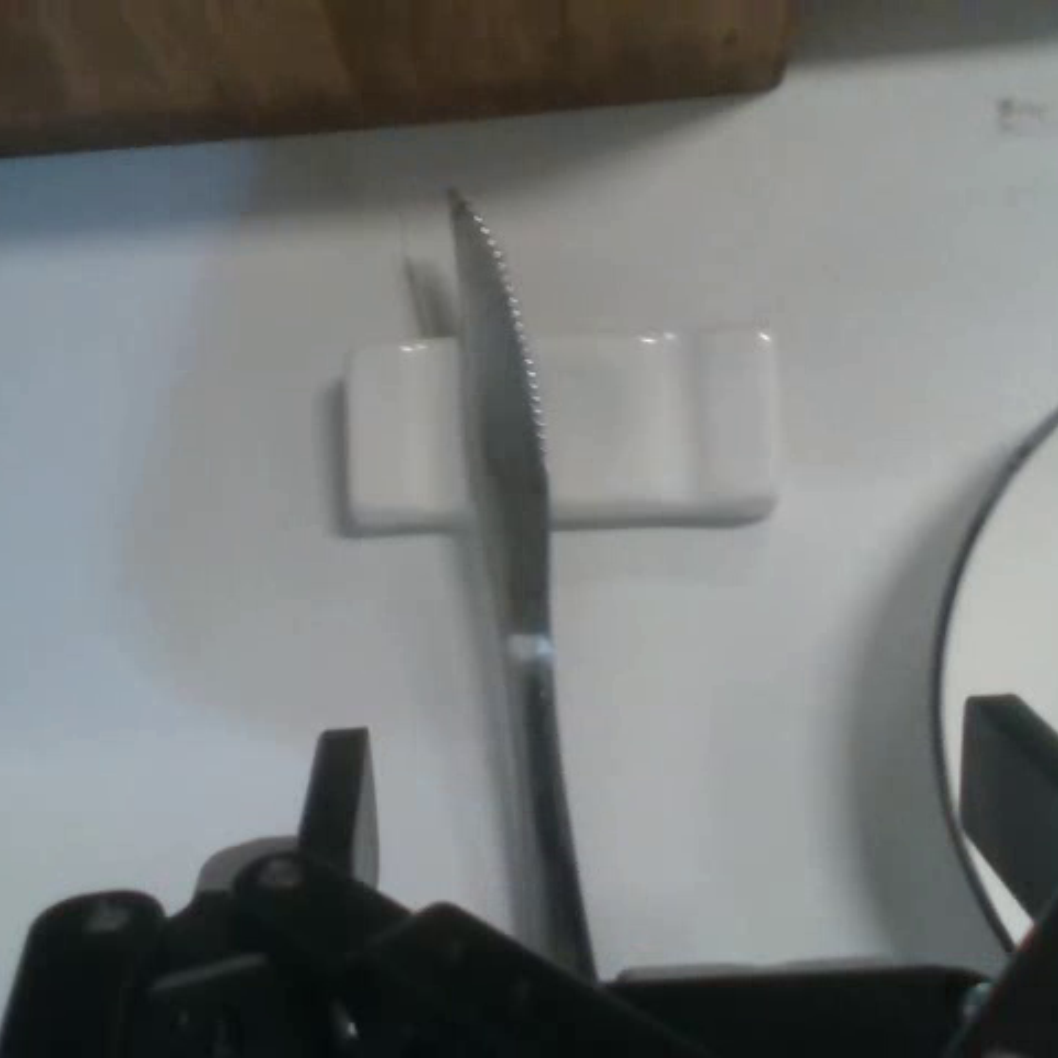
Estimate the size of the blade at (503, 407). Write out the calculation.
Actual size ≈ 9.8 cm
Edges: (490, 232), (520, 634)
Size in the image = √((520 − 490)² + (634 − 232)²) = 403 px
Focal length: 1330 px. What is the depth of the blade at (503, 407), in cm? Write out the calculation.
Depth = focal length × actual size / size in the image = 1330 × 9.8 / 403 = 32.3 cm
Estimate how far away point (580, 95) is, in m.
0.35
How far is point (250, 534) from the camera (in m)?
0.34
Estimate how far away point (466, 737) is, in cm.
32.1
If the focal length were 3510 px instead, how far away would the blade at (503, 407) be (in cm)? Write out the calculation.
Depth = focal length × actual size / size in the image = 3510 × 9.8 / 403 = 85.4 cm
